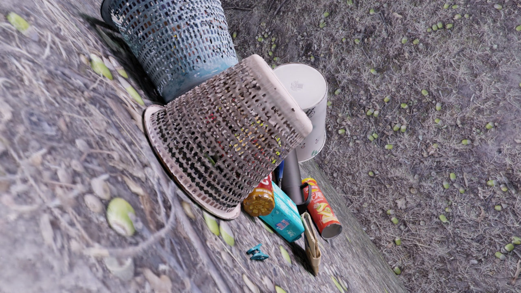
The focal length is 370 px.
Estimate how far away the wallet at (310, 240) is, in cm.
78.7
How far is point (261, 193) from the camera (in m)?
0.699
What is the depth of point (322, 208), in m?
1.167
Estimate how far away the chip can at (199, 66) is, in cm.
93.9
